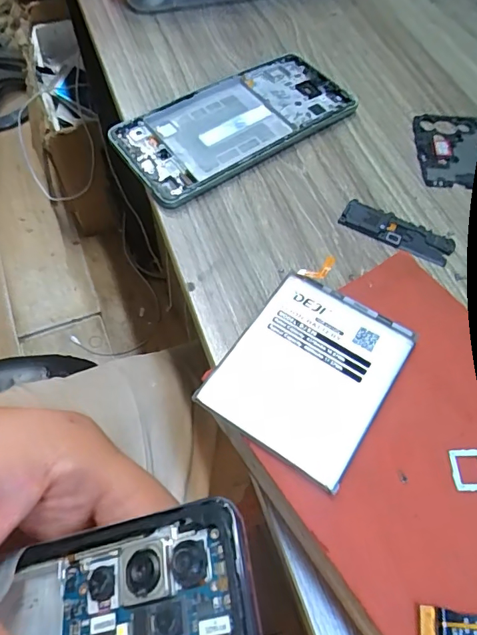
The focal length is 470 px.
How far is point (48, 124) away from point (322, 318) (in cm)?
90.6

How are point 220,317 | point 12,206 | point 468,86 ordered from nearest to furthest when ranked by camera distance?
point 220,317 → point 468,86 → point 12,206

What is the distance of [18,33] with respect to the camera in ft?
3.545

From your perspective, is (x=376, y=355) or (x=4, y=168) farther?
(x=4, y=168)

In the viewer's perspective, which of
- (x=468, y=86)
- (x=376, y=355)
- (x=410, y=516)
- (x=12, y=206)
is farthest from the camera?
(x=12, y=206)

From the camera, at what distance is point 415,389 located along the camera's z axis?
0.615 feet

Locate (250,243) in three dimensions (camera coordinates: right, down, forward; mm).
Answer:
(7, -42, 267)

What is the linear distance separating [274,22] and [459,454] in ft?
1.118

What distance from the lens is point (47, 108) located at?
97.2 centimetres

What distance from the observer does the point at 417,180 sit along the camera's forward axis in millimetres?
294

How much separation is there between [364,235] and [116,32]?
0.858 feet

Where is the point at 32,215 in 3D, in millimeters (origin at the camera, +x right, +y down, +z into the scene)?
(-529, -261, 1199)

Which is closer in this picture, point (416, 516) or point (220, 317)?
point (416, 516)

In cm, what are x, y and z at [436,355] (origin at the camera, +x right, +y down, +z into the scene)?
(8.3, 1.6, 19.5)

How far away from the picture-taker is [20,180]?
120.8 cm

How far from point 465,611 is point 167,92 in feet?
1.084

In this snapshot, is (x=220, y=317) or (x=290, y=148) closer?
(x=220, y=317)

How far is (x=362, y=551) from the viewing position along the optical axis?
6.16 inches

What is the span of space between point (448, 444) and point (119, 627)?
0.129m

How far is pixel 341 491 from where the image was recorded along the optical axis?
0.165 m

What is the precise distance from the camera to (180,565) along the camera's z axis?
0.118 metres

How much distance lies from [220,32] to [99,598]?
0.378 m

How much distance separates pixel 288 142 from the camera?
0.300m
